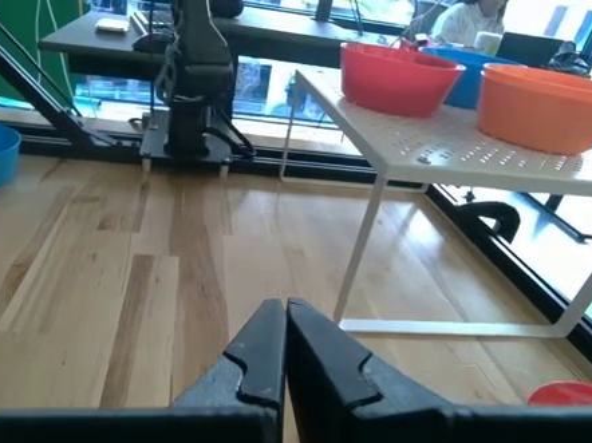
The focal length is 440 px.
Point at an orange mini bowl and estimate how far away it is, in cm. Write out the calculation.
Location: (552, 121)
Endpoints: (544, 152), (557, 89)
Span in the image = √((557 - 544)² + (152 - 89)²) = 64 px
Actual span ≈ 4.9 cm
Depth = focal length · actual span / span in the image = 440 · 4.9 / 64 = 33.7 cm
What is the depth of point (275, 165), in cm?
63.0
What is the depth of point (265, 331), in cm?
8.5
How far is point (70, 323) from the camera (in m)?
0.337
